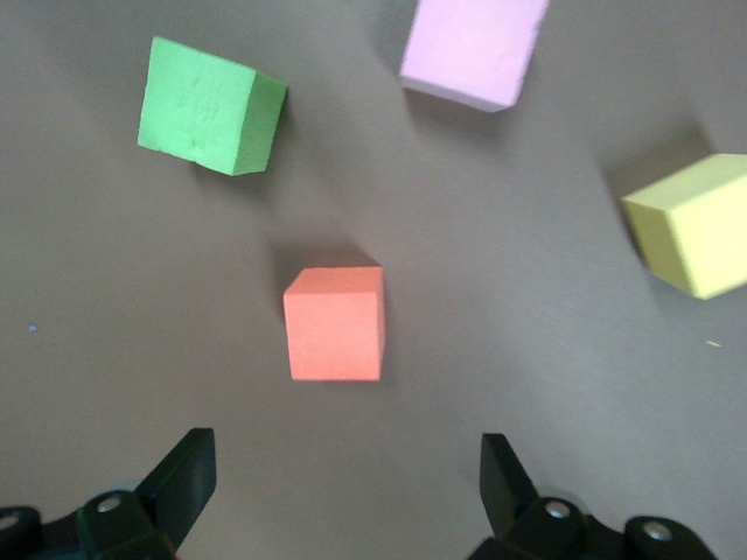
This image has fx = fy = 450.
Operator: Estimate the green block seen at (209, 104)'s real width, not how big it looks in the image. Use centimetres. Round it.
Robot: Around 8 centimetres, I'd say.
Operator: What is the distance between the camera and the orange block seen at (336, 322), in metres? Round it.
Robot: The orange block seen at (336, 322) sits about 0.29 metres away.
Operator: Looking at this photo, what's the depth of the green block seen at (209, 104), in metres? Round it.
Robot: Its depth is about 0.25 metres.
